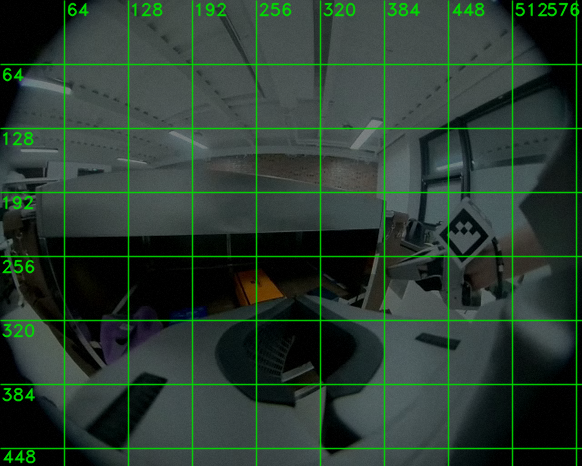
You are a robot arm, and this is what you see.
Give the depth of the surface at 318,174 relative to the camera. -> Approximately 3.41 metres.
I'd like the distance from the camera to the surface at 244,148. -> Around 3.33 metres.
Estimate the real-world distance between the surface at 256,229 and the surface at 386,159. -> About 4.00 metres.
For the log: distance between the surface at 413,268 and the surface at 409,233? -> My estimate is 2.08 metres.
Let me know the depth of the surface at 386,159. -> Depth: 2.81 metres.
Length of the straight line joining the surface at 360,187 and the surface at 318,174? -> ~1.20 metres
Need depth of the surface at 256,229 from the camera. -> Close to 0.18 metres.
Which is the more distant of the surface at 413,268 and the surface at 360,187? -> The surface at 360,187 sits farther back.
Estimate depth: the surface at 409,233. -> That's 1.63 metres.
